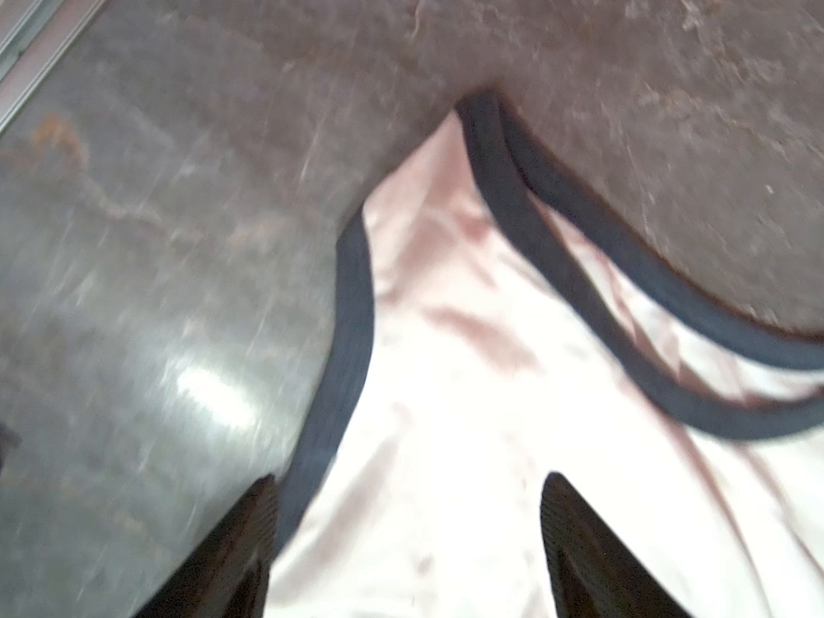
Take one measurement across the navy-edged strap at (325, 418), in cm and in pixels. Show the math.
True span ≈ 12.3 cm
Endpoints: (299, 525), (368, 242)
Span in the image = √((368 - 299)² + (525 - 242)²) = 291 px
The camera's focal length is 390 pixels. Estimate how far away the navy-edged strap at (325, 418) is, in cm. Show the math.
Depth = focal length · true span / span in the image = 390 · 12.3 / 291 = 16.5 cm
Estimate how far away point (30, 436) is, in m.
0.160
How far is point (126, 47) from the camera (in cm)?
14.3
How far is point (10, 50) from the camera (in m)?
0.143
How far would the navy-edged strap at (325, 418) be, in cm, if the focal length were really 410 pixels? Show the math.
Depth = focal length · true span / span in the image = 410 · 12.3 / 291 = 17.3 cm
